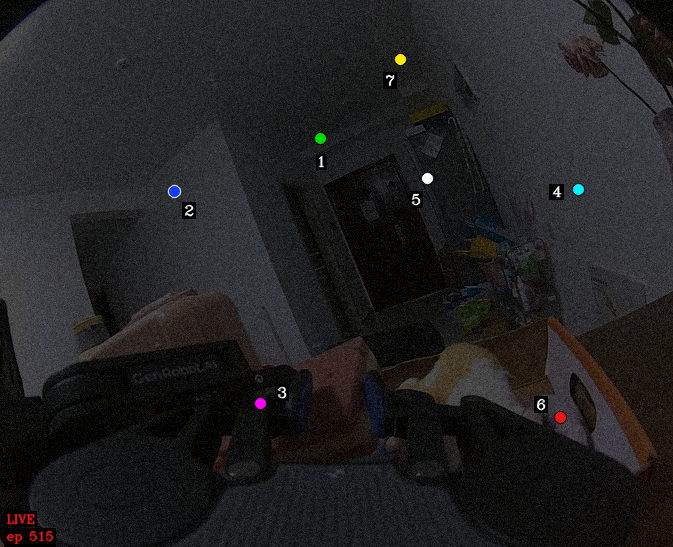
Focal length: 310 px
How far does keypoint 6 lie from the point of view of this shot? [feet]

I'd estimate 0.5 feet.

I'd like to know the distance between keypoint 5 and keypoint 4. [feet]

About 5.9 feet, straight-line.

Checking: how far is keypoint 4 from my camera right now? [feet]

Maybe 2.8 feet.

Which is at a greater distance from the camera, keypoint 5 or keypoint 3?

Keypoint 5 sits farther back.

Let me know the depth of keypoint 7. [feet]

Roughly 7.6 feet from the viewpoint.

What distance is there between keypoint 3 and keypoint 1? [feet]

Just about 15.1 feet.

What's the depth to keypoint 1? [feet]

Somewhere near 13.2 feet.

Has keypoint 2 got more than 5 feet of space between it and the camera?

Yes.

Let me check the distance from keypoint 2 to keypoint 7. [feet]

I get 8.7 feet.

